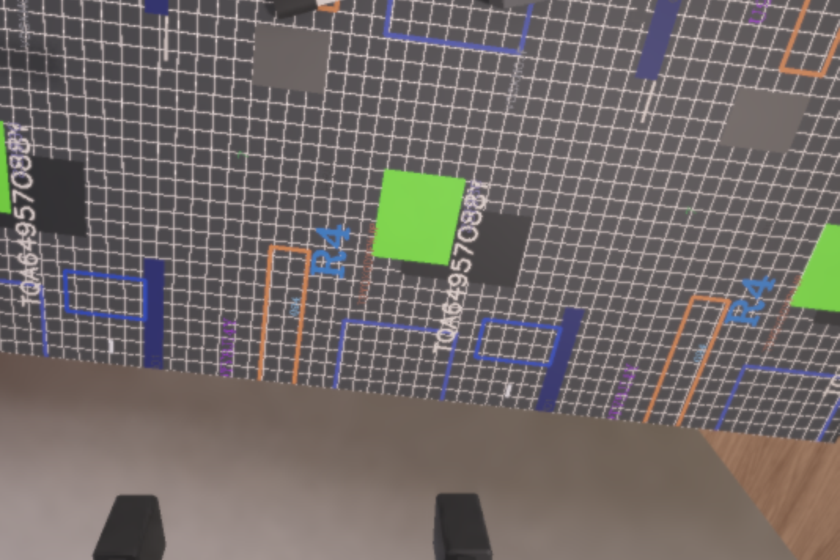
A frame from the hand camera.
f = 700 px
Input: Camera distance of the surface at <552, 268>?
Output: 0.436 m
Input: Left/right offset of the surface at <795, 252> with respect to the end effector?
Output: right by 0.285 m
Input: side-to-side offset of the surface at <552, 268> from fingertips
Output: right by 0.139 m
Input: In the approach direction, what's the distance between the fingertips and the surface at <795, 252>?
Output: 0.300 m
